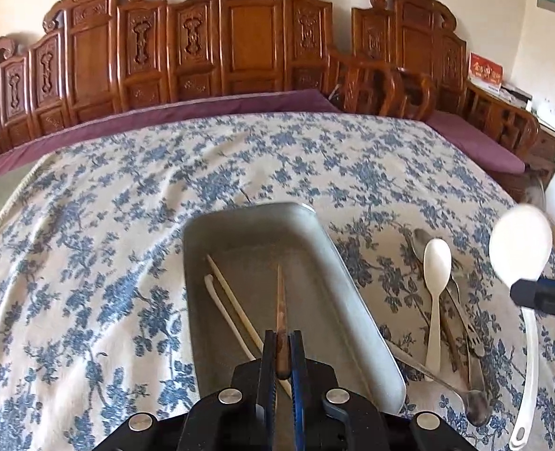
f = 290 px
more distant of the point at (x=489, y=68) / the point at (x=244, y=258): The point at (x=489, y=68).
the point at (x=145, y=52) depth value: 98.9 cm.
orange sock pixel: Not in the image.
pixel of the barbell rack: Not in view.
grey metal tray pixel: (x=334, y=261)
